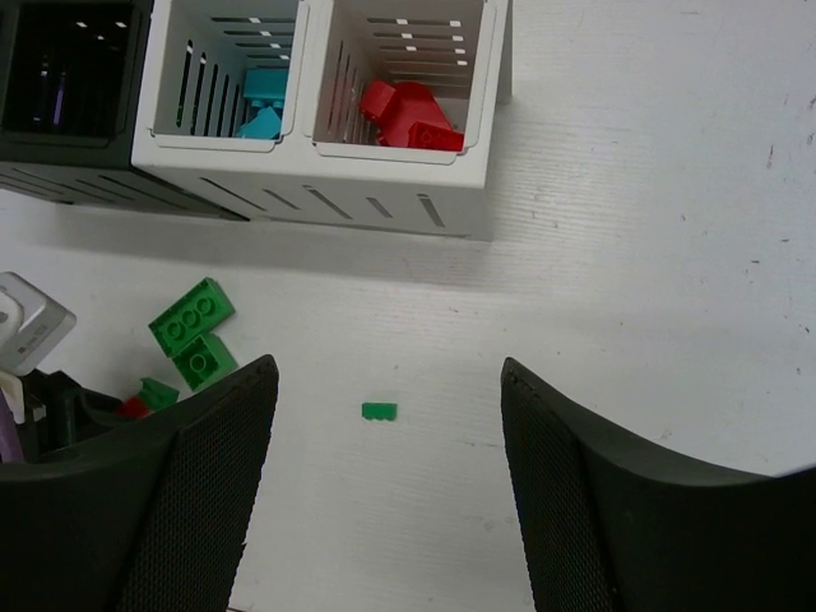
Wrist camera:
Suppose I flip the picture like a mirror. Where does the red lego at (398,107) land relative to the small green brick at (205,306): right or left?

left

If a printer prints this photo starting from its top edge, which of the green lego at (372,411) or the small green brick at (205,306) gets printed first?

the small green brick

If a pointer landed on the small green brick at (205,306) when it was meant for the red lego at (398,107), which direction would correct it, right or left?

right

